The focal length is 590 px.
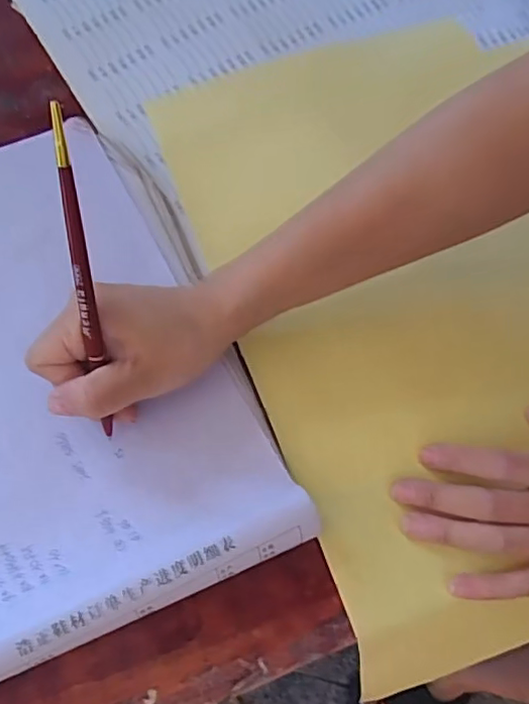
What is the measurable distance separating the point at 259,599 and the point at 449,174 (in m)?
0.235

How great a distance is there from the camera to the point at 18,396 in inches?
12.94

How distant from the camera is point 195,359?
31.1 cm

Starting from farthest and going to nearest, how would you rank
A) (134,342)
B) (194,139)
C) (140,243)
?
1. (194,139)
2. (140,243)
3. (134,342)

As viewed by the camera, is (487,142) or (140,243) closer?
(487,142)

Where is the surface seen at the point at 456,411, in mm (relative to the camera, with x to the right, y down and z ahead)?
(113, 40, 380)

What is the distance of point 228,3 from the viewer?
0.491 meters

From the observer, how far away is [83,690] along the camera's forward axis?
10.77 inches

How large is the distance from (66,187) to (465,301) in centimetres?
26.8

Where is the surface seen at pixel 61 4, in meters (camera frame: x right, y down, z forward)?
(-0.162, -0.265, 0.478)

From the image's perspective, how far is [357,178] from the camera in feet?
1.082

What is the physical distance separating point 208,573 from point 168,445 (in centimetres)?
7.5

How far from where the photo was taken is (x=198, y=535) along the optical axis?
0.958 feet

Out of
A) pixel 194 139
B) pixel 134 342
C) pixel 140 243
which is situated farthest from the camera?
pixel 194 139

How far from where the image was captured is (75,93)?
44.5 cm

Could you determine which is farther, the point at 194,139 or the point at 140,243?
the point at 194,139

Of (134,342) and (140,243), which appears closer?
(134,342)

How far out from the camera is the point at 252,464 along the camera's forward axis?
1.050ft

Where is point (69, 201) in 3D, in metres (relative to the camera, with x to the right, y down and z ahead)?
(-0.085, -0.062, 0.253)

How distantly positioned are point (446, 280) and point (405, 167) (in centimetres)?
11.3

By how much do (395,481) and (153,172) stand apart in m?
0.259

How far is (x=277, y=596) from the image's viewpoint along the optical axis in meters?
0.308

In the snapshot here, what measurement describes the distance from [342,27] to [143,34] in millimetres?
151
